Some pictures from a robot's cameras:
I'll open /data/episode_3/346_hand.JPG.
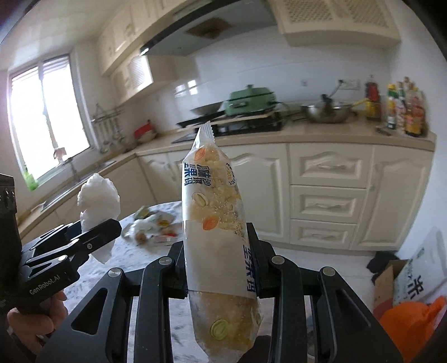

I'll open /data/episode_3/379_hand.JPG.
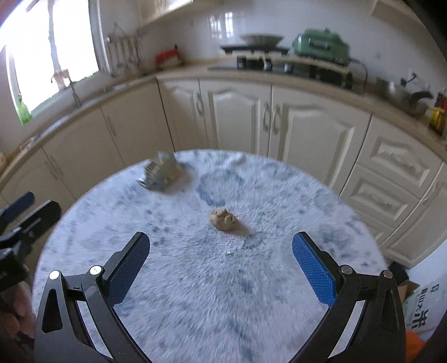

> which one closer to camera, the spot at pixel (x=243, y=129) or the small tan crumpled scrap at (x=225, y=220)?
The small tan crumpled scrap at (x=225, y=220)
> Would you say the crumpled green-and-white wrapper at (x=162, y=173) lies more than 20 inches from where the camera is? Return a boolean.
False
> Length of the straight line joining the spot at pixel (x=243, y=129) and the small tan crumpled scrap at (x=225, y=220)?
27.4 inches
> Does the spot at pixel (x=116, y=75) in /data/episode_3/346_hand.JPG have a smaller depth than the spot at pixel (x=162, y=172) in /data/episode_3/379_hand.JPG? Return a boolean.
False
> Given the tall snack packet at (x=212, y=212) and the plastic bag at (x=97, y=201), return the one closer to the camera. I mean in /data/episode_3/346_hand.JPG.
The tall snack packet
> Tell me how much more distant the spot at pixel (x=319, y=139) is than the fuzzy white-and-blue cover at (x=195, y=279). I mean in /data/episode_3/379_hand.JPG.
16.8 inches
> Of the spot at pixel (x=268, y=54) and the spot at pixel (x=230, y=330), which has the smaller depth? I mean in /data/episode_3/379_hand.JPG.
The spot at pixel (x=230, y=330)
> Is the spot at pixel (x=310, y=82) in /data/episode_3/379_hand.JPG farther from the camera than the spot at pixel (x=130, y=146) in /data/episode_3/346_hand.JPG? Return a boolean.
False
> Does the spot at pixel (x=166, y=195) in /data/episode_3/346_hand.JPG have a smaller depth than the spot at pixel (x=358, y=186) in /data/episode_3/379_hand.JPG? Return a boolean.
False
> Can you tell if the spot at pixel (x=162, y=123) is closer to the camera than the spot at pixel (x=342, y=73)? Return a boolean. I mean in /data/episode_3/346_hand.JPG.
False
